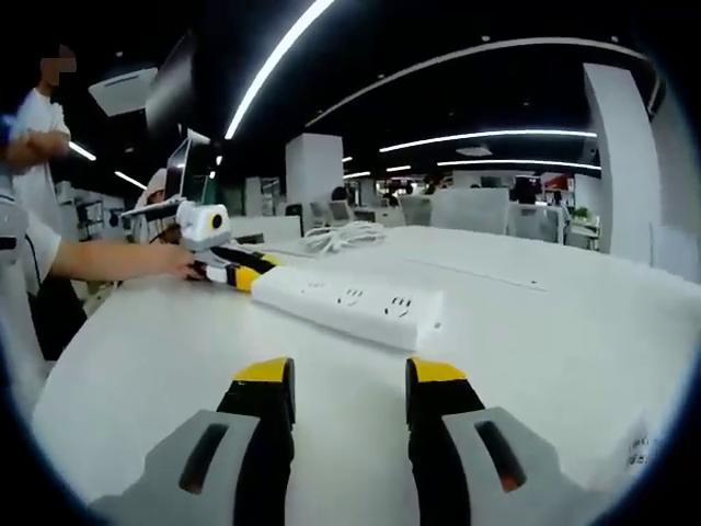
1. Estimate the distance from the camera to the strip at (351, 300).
20.2 cm.
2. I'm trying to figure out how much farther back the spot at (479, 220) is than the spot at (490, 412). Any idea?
91.8 cm.
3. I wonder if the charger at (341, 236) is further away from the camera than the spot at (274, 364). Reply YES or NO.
YES.
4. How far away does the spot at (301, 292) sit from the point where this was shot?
23.0 cm.
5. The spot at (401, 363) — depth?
15.6 cm.
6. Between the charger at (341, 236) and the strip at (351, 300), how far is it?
37.4 cm.
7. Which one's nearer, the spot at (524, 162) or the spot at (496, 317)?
The spot at (496, 317).
